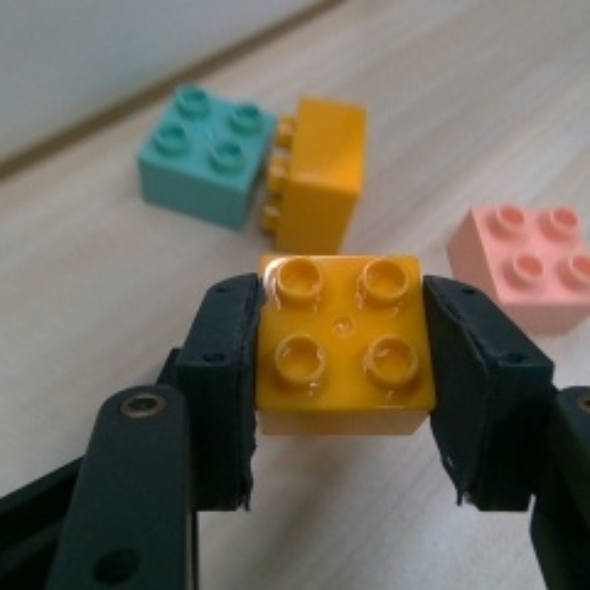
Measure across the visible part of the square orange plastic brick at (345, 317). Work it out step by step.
True span ≈ 3.0 cm
Endpoints: (345, 256), (345, 433)
Span in the image = 433 − 256 = 177 px
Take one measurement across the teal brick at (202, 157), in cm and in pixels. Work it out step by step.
True span ≈ 3.5 cm
Endpoints: (185, 211), (221, 99)
Span in the image = √((221 − 185)² + (211 − 99)²) = 118 px
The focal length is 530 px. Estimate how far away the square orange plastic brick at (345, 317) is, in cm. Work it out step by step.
Depth = focal length × true span / span in the image = 530 × 3.0 / 177 = 9.0 cm
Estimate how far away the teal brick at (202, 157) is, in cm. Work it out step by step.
Depth = focal length × true span / span in the image = 530 × 3.5 / 118 = 15.7 cm
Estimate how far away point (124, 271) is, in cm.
14.4
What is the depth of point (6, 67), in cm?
12.7
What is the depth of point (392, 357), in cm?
8.8
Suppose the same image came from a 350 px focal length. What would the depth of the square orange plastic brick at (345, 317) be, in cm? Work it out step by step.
Depth = focal length × true span / span in the image = 350 × 3.0 / 177 = 5.9 cm
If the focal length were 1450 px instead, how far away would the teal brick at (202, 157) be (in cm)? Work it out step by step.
Depth = focal length × true span / span in the image = 1450 × 3.5 / 118 = 43.0 cm
